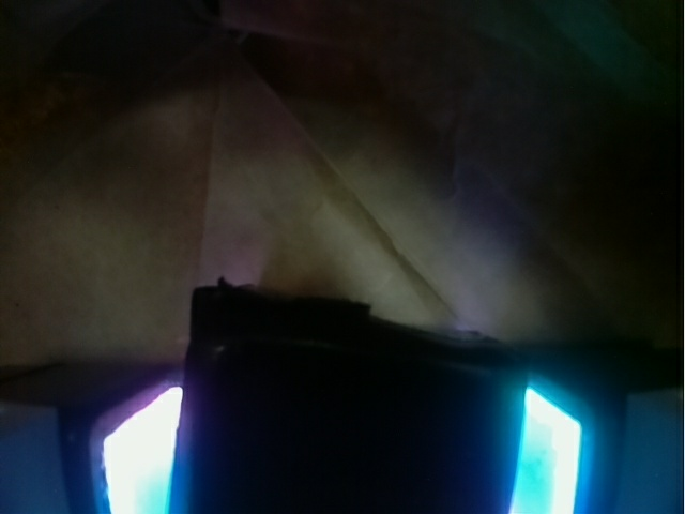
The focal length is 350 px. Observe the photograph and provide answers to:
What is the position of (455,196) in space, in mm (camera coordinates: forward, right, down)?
(86, 32, -16)

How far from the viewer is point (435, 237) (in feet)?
0.285

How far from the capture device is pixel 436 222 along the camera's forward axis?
0.284 feet

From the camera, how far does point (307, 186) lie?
8.8 centimetres

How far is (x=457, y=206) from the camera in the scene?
0.086m

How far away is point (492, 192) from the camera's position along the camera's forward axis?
0.086m

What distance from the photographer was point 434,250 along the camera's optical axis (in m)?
0.087

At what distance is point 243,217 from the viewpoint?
3.47 inches

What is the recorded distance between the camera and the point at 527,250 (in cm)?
8.5

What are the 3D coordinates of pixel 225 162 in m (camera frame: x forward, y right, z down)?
(0.088, -0.025, -0.025)

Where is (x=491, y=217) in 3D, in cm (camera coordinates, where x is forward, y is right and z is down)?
(8.6, 4.1, -1.1)

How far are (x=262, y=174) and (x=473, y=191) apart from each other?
0.172ft

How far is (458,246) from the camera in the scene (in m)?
0.086

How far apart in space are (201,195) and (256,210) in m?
0.014
